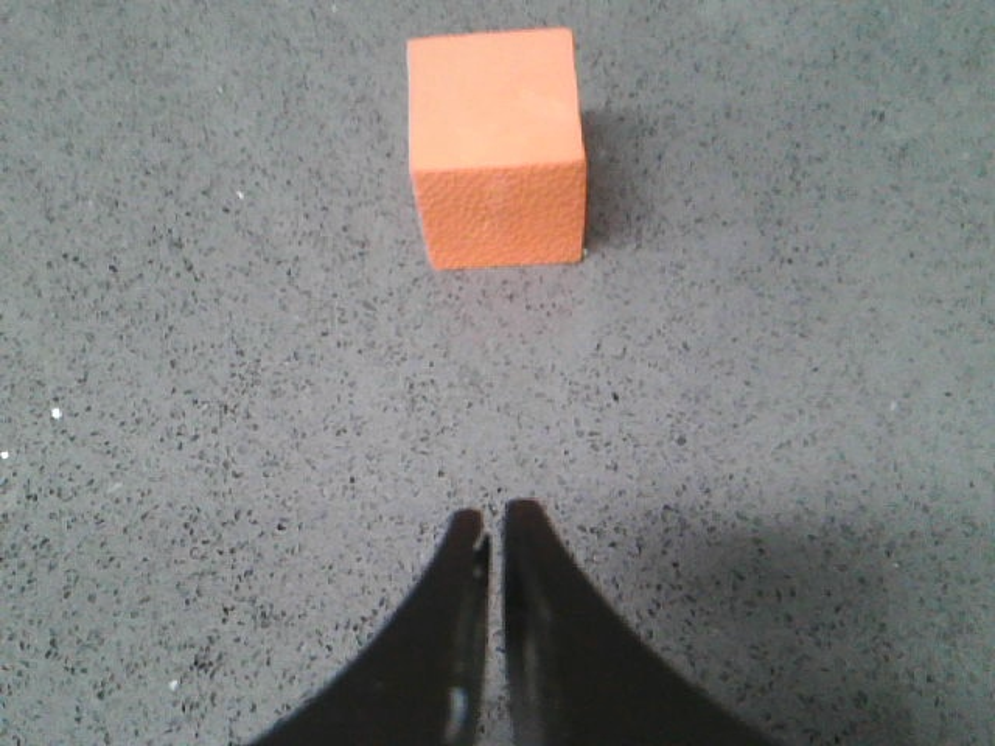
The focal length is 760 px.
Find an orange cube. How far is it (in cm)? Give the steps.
Pixel: (499, 162)
Edges: (489, 32), (504, 265)
Apparent size = √((504 - 489)² + (265 - 32)²) = 233 px
True size ≈ 8.3 cm
Distance = focal length · true size / apparent size = 760 · 8.3 / 233 = 27.1 cm
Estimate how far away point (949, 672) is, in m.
0.227
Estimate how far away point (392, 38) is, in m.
0.366
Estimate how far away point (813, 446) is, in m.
0.261
